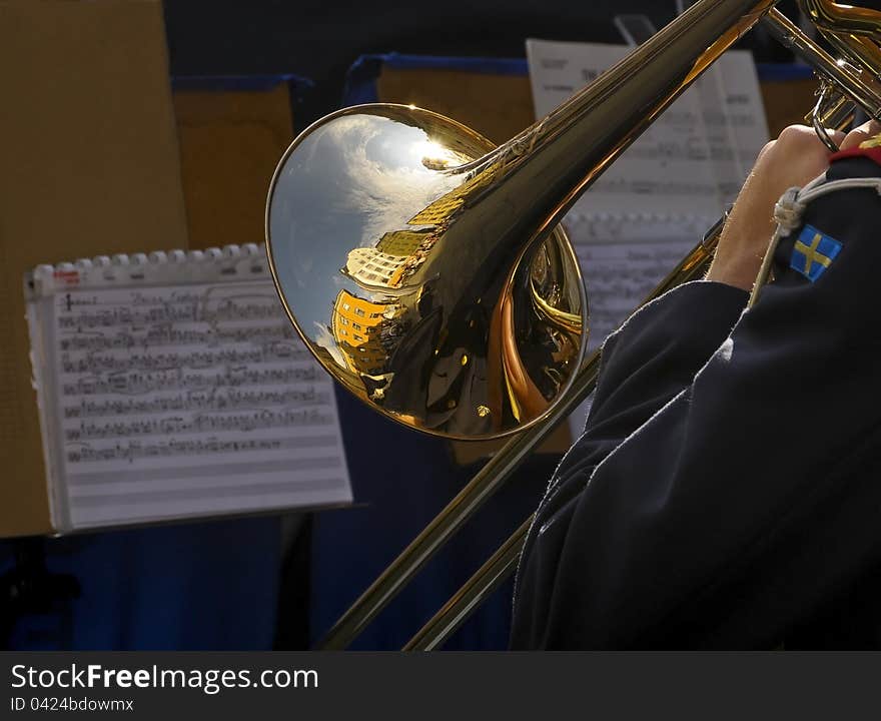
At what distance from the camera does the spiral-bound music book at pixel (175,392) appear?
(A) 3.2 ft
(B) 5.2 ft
B
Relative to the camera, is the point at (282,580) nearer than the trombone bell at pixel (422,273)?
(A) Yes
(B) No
B
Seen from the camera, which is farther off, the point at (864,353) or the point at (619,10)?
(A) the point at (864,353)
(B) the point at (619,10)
B
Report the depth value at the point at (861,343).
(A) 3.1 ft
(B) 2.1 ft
A
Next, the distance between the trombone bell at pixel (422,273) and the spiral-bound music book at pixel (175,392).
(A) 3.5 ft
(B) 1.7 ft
B
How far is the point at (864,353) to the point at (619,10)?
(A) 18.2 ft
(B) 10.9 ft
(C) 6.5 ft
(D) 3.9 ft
D
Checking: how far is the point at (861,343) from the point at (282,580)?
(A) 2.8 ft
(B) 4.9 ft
A
